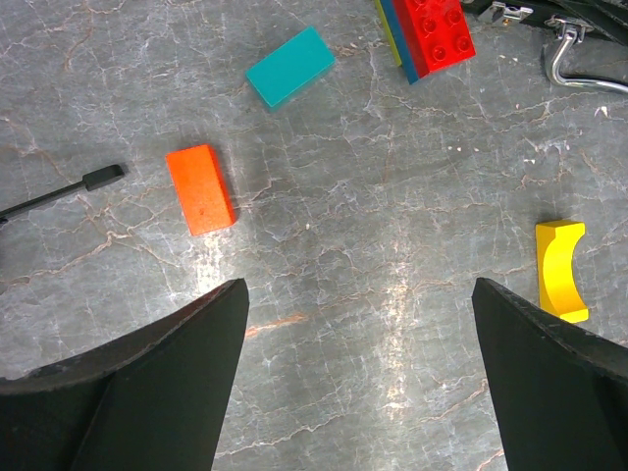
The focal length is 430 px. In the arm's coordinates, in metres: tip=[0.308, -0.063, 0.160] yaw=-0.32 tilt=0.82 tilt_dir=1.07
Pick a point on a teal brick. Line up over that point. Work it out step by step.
Teal brick: pixel (302, 59)
Spot straight below the gripper: (320, 246)
Offset right in the image ≈ -0.013 m
Offset up in the image ≈ 0.116 m
Image right, in the arm's axes = (cos(yaw), sin(yaw)) = (cos(-0.32), sin(-0.32)) = (0.949, -0.315)
Image up, in the arm's axes = (-sin(yaw), cos(yaw)) = (0.315, 0.949)
Move = offset right × image right + offset up × image up = -0.013 × (0.949, -0.315) + 0.116 × (0.315, 0.949) = (0.024, 0.114) m
Goal = tip + move = (0.308, -0.063) + (0.024, 0.114) = (0.332, 0.051) m
Length of the move = √(0.024² + 0.114²) = 0.116 m
Lined up before the move (within 0.02 m)? 0.116 ≥ 0.02, so no
